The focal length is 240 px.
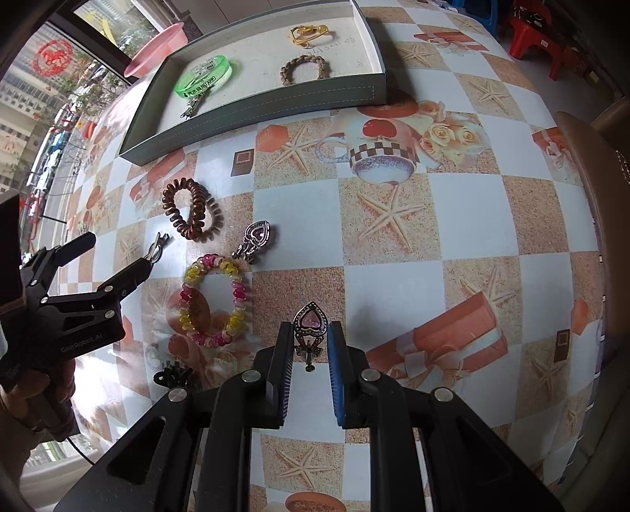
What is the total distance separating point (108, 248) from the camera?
0.759 feet

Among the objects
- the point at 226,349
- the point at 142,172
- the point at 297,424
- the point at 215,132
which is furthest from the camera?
the point at 142,172

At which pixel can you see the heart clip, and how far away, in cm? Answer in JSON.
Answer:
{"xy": [310, 324], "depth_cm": 12.6}

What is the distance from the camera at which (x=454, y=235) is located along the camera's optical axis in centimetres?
14.1

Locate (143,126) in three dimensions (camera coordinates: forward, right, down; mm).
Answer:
(222, -216, -187)

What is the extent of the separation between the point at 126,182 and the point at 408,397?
0.355 m

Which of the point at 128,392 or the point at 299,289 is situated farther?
the point at 128,392

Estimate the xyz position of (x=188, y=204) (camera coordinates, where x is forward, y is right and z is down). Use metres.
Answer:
(0.199, -0.111, -0.060)

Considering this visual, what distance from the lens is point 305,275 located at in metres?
0.164

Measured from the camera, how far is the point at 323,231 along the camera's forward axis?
164 millimetres

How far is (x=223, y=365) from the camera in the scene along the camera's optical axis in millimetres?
171

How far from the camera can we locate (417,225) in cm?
14.8

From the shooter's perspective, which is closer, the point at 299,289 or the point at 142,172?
the point at 299,289

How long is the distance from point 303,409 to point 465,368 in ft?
0.383

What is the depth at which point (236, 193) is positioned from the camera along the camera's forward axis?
186 mm

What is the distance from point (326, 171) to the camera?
0.169 metres

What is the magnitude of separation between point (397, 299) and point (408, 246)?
0.035 m

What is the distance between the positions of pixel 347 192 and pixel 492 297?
0.127 m
